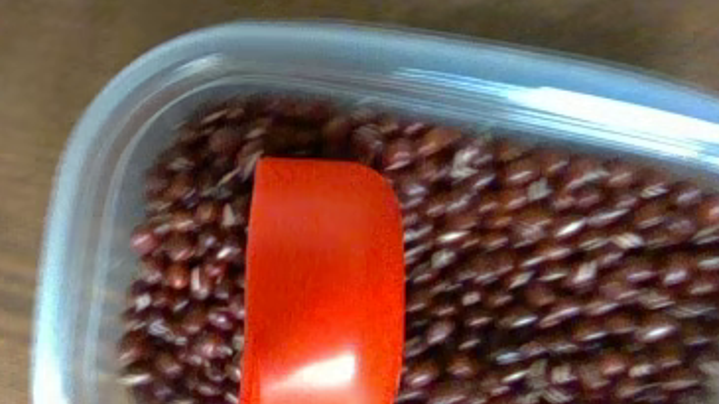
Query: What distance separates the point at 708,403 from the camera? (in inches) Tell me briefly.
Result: Estimated at 6.2in.
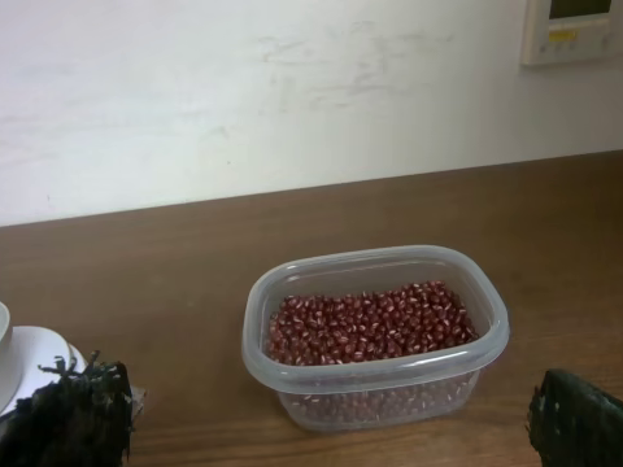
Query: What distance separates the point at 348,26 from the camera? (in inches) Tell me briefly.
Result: Estimated at 20.8in.
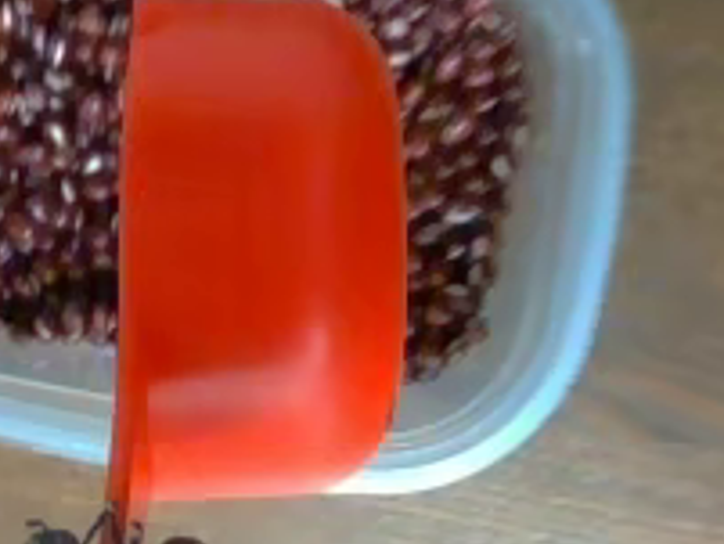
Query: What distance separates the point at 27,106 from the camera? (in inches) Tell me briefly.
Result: Estimated at 9.4in.
